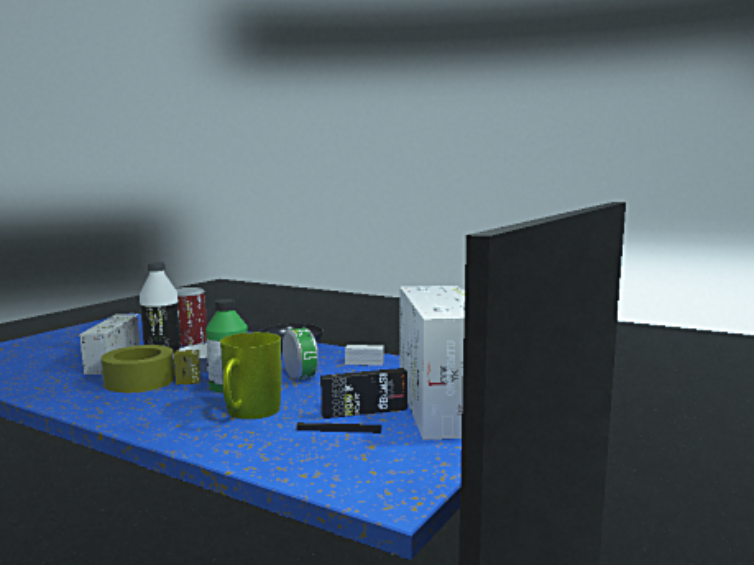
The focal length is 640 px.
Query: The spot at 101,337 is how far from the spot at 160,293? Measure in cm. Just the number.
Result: 12.7
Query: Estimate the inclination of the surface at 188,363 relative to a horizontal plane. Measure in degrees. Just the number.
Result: 90
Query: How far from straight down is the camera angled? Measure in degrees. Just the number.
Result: 80
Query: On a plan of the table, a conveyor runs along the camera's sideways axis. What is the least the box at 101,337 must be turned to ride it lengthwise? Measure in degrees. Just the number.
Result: 90
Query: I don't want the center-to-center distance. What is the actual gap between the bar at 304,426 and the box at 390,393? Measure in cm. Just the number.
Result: 3.4
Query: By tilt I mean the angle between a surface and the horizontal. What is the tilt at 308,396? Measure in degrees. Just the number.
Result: 0
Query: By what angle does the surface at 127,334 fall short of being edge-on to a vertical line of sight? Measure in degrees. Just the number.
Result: 1
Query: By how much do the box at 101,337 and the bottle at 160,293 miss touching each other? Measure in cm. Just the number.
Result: 3.1
